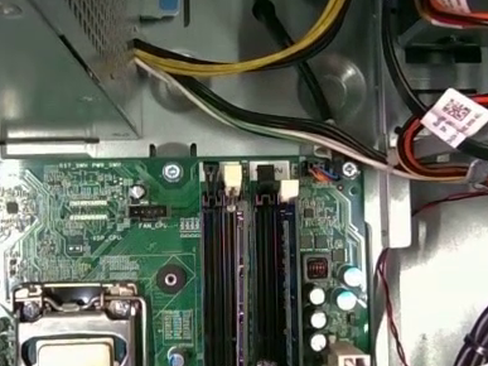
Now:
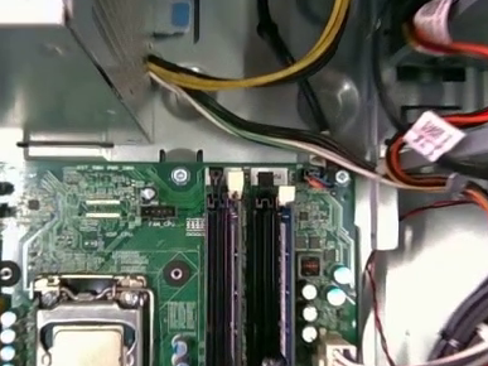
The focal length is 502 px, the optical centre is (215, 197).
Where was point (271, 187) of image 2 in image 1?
[272, 182]
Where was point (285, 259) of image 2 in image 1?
[290, 260]
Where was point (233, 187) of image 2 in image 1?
[231, 183]
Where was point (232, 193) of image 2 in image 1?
[229, 190]
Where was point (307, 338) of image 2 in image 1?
[315, 347]
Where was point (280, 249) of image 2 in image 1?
[284, 249]
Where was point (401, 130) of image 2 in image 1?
[417, 113]
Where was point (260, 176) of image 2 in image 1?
[259, 170]
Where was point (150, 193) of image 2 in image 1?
[139, 192]
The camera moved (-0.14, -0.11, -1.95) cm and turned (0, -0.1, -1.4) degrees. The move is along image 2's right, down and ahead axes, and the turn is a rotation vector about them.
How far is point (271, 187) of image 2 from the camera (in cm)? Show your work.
Same point in image 1: (272, 182)
Lens distortion: small
With the camera's turn undone = (272, 182) rotated by (0, 0.1, 1.4) degrees = (273, 183)
Shift in y = 183 - 187 = -4 px, too small to triangulate
Estimated depth ~ 21.1 cm
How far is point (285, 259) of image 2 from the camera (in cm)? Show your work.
Same point in image 1: (290, 260)
Lens distortion: small
With the camera's turn undone = (290, 260) rotated by (0, 0.1, 1.4) degrees = (289, 262)
Shift in x = 289 - 285 = 4 px, too small to triangulate
Estimated depth ~ 20.7 cm
